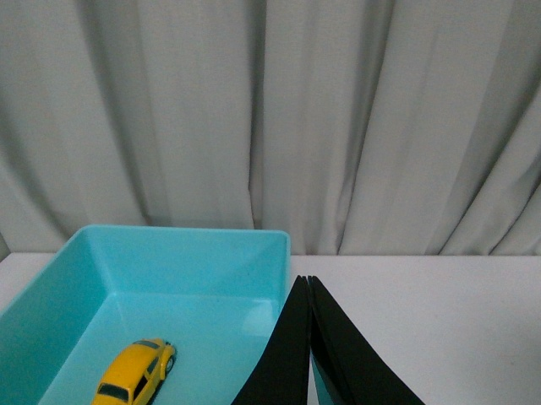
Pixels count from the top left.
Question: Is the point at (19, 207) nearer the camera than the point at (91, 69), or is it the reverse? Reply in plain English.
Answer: The nearer to the camera, of the point at (19, 207) and the point at (91, 69), is the point at (91, 69).

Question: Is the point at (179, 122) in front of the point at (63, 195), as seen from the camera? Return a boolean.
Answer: true

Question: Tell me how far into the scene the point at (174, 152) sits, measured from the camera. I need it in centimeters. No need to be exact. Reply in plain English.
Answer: The picture puts the point at (174, 152) at a depth of 39 centimeters.

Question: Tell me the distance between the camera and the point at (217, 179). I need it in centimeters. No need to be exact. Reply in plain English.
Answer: Along the camera's viewing axis, the point at (217, 179) is 41 centimeters out.

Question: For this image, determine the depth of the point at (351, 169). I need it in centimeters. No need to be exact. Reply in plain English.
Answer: The distance between the lens and the point at (351, 169) is 42 centimeters.

